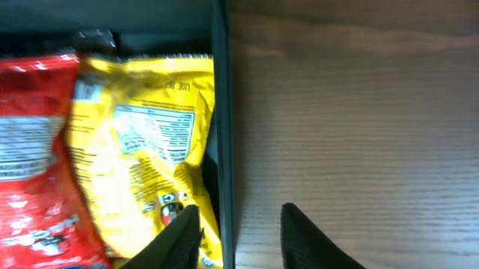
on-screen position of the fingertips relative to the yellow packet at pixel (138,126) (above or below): Below
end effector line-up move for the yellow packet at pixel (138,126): Left: 0.05 m / up: 0.02 m
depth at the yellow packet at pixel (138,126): 0.13 m
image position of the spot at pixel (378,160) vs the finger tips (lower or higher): Higher
